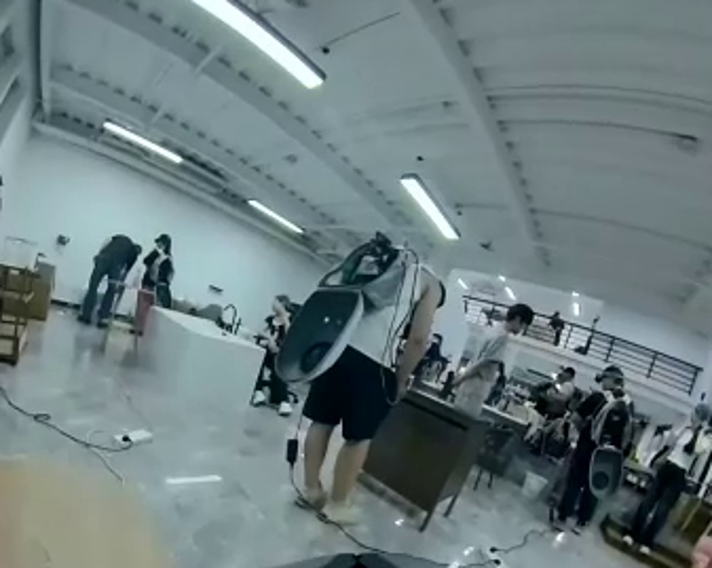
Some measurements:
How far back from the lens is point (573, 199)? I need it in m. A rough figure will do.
2.53 meters
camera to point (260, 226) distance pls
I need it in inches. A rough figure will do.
189 inches
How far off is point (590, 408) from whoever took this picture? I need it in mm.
2184 millimeters
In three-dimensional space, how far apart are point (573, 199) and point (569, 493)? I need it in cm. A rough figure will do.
250 centimeters
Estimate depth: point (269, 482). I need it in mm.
1357 millimeters
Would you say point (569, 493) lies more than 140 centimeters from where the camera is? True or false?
true
